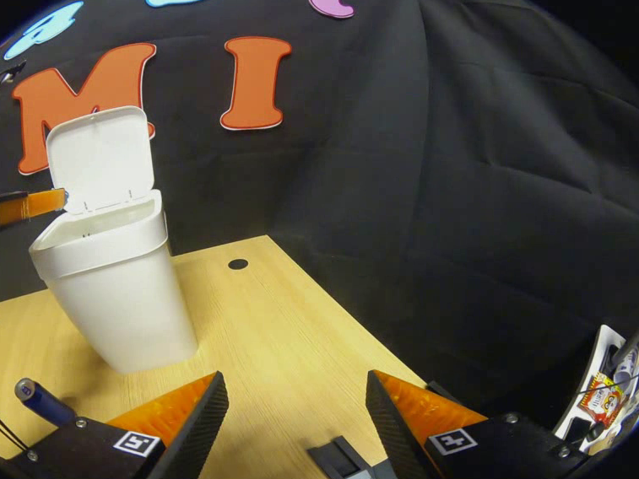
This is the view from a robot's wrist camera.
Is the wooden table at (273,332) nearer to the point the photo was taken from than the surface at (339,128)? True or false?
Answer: true
